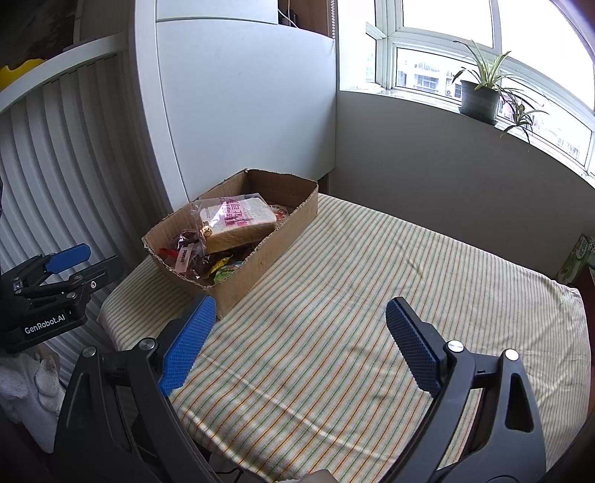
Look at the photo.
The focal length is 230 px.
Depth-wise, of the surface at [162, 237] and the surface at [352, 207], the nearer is the surface at [162, 237].
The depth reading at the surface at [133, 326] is 23.5 centimeters.
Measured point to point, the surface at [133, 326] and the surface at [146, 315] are 2.6 centimeters apart.
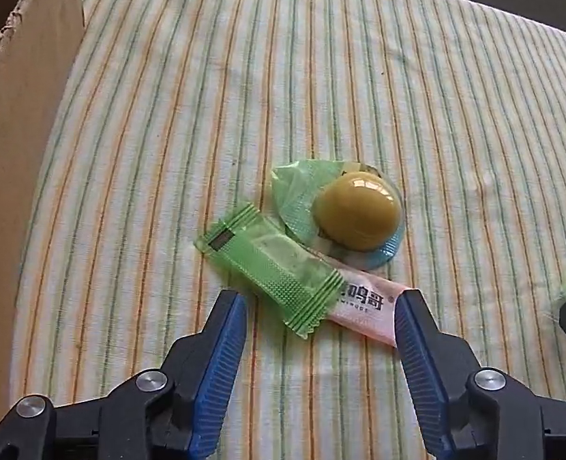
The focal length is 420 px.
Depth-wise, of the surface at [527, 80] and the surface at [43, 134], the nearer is the surface at [43, 134].
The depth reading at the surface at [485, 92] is 19.2 centimeters.
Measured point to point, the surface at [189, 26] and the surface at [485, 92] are 15.4 centimeters apart.
